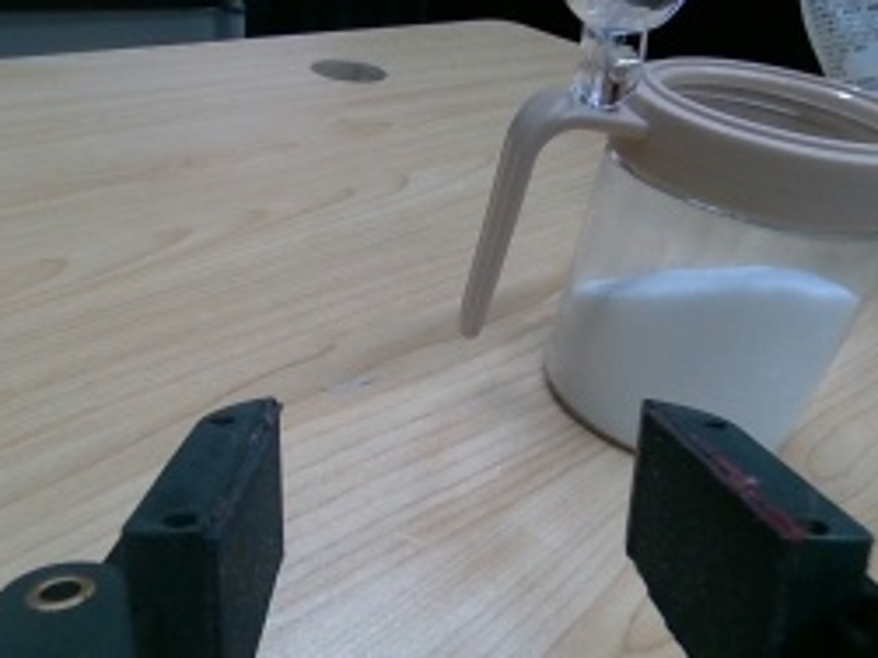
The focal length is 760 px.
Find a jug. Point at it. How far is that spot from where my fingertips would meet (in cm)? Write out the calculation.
Where the fingertips would meet: pixel (454, 460), depth ≈ 11.2 cm
Jug: pixel (774, 169), depth ≈ 16.4 cm
Ahead = object depth − fingertip depth = 16.4 − 11.2 = 5.2 cm
Right of the fingertips ≈ 7.5 cm
Down from the fingertips ≈ -6.0 cm
Distance = √(ahead² + right² + down²) = √(5.2² + 7.5² + (-6.0)²) = 10.9 cm
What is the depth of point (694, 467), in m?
0.085
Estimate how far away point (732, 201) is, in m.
0.172
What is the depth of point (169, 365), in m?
0.227
